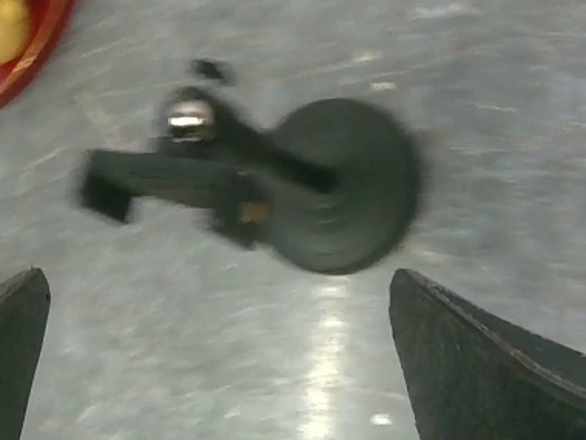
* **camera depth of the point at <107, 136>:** 472 millimetres
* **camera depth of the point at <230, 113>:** 242 millimetres
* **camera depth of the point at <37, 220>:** 491 millimetres
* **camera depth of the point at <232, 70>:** 433 millimetres
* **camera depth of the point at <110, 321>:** 451 millimetres
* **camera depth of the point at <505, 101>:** 360 millimetres
